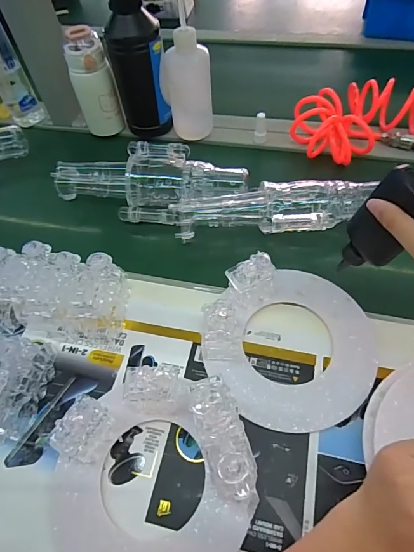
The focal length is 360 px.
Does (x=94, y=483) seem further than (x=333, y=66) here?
No

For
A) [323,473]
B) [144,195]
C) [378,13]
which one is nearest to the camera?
[323,473]

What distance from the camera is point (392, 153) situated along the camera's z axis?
60.8 cm

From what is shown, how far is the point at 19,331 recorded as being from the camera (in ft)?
1.512

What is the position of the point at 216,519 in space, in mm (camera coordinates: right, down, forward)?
(9, 220, 328)

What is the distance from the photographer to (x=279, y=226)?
1.521 feet

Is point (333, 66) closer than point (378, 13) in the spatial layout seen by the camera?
No

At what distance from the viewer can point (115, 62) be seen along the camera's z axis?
578 millimetres

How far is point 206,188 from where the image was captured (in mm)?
525

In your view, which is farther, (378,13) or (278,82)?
(278,82)

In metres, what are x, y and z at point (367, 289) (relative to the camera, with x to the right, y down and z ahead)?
(0.223, 0.018, 0.504)

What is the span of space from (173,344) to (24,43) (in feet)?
1.819

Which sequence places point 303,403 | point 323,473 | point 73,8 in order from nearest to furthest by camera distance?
point 323,473, point 303,403, point 73,8

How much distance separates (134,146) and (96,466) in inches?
17.38

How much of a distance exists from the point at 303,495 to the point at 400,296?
10.97 inches

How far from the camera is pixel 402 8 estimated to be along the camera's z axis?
755 mm

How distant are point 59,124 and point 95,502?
0.644 m

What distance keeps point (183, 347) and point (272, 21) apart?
3.145 feet

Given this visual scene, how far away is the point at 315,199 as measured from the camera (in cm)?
48.3

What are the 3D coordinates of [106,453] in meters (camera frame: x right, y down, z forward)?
(-0.103, 0.182, 0.373)

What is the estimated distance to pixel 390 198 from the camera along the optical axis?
30.9 cm

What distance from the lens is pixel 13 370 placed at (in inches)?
14.96

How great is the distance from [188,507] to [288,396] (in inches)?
5.76
